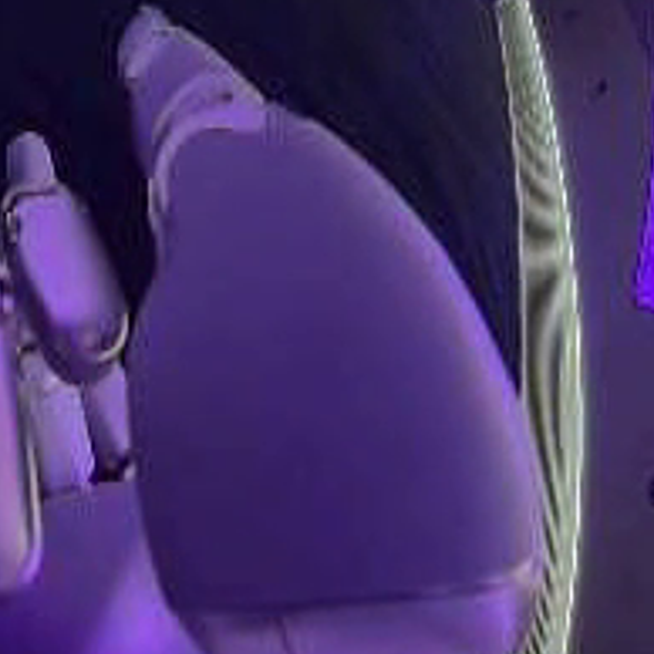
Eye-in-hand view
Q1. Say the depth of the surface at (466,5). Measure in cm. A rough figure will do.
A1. ~208 cm

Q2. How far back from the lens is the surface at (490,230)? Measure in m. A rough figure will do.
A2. ~1.66 m

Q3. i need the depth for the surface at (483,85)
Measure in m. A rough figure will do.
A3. ~1.94 m

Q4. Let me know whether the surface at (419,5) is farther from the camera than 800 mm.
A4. yes

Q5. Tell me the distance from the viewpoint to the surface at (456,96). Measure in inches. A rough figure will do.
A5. ~66 in

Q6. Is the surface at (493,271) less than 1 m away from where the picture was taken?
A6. no

